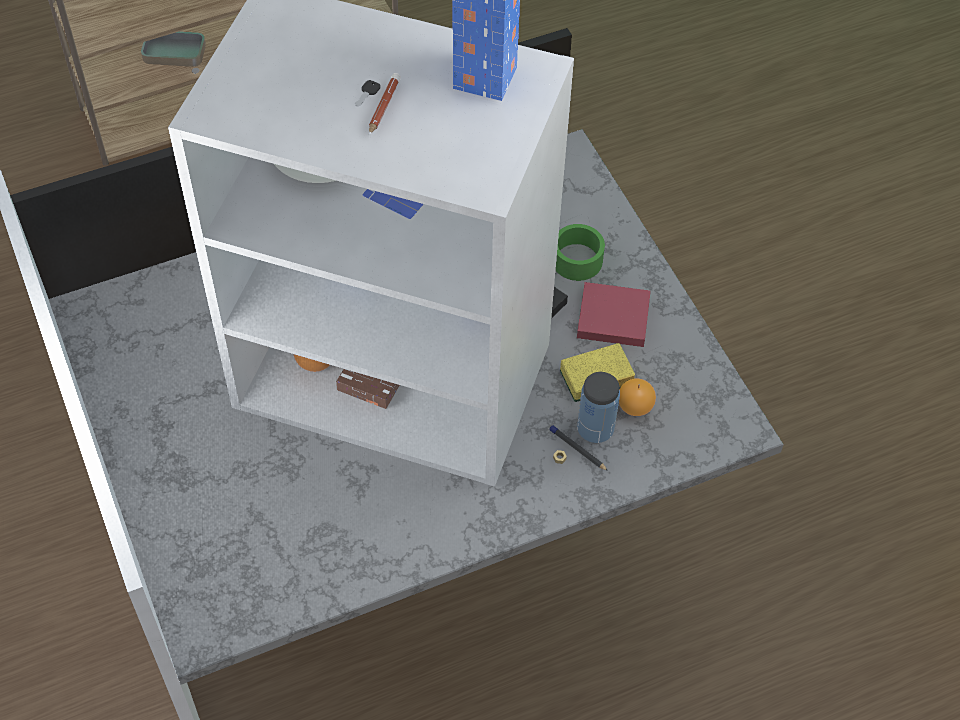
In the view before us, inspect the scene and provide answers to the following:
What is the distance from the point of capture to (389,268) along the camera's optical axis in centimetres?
215.5

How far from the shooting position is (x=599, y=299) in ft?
8.781

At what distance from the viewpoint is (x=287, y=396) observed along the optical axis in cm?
256.1

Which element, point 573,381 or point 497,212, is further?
point 573,381

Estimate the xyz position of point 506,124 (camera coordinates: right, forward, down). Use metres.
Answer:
(0.035, 2.012, -0.313)

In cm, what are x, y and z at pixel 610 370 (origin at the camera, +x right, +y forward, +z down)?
(22.2, 258.1, 1.8)

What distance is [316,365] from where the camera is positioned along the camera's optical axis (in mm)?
2550

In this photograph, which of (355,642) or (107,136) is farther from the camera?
(107,136)

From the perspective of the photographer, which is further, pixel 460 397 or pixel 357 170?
pixel 460 397

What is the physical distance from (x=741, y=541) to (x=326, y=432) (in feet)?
4.205

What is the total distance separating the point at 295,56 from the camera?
2.078m

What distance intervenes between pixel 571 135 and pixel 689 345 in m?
0.529

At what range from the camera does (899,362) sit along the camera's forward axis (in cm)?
372.7

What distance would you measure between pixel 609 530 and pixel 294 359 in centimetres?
111.8

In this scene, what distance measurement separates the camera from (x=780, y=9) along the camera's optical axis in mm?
4433

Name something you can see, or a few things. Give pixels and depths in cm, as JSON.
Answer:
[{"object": "sponge", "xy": [595, 363], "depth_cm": 258.8}]

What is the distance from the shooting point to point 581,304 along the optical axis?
2.670m

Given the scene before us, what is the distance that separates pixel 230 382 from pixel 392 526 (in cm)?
36.0
